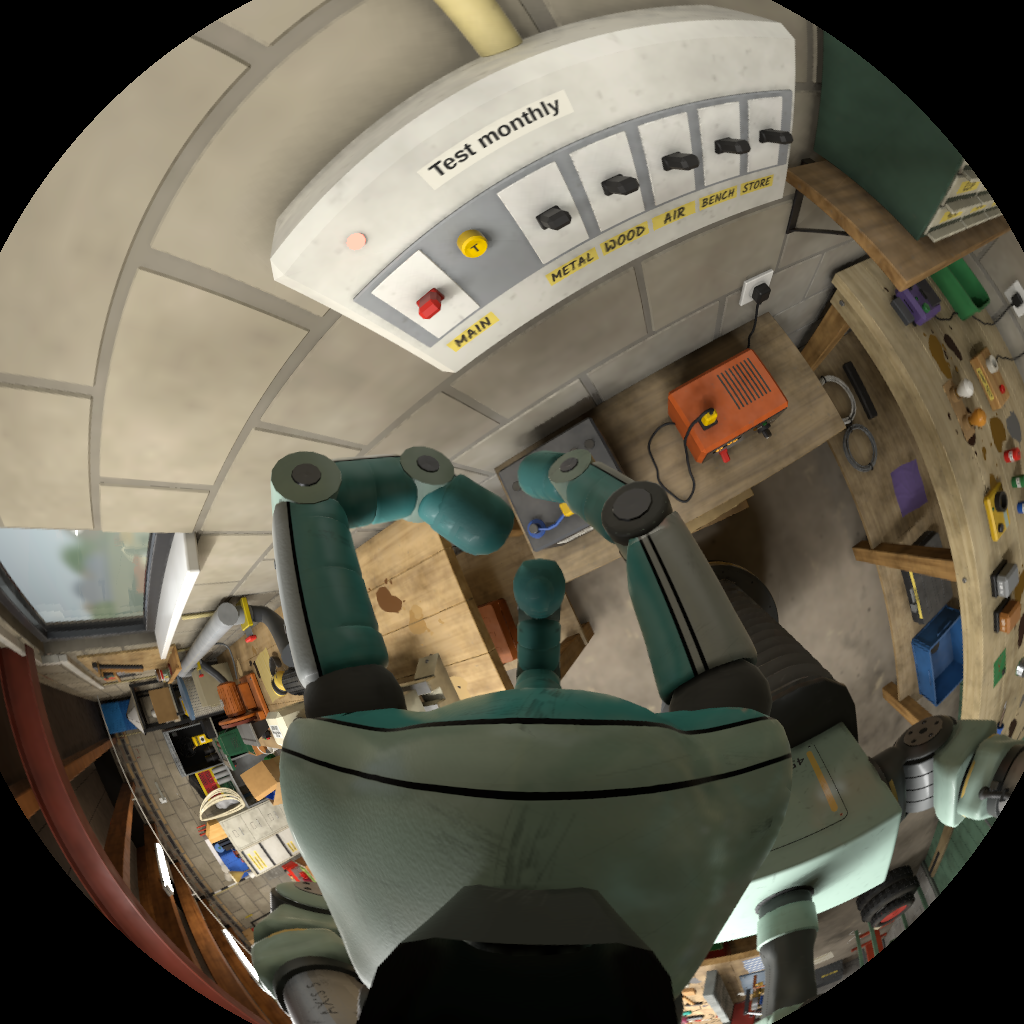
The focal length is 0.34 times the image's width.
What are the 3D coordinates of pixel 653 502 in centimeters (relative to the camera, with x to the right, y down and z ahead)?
(3.4, -0.2, 7.7)

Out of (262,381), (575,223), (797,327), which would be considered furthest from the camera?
(797,327)

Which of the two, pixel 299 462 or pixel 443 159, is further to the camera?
pixel 443 159

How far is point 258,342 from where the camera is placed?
0.846ft

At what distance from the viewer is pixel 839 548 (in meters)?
1.06

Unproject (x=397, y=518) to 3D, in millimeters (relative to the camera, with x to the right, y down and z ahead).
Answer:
(-31, 2, 90)

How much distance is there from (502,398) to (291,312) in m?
0.39

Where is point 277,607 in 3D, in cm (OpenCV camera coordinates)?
(-103.8, 42.3, 124.8)

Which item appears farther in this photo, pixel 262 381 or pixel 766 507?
pixel 766 507

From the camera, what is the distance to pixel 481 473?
89.9cm

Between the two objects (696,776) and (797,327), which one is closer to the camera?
(696,776)

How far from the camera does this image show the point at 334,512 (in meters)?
0.07

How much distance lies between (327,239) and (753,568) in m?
1.66

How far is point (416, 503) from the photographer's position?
93mm

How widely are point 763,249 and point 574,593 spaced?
4.928 ft

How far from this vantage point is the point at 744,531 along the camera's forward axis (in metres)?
1.27

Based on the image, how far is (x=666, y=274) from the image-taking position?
40.3 cm

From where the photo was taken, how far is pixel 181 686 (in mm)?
1500

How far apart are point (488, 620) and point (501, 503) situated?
1423mm

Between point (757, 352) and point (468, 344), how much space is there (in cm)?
73.0

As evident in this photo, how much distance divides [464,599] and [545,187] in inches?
31.74

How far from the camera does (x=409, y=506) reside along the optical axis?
3.48 inches

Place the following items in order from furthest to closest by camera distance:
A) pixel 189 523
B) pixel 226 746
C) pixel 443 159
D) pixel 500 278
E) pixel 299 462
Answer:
pixel 226 746 > pixel 189 523 > pixel 500 278 > pixel 443 159 > pixel 299 462
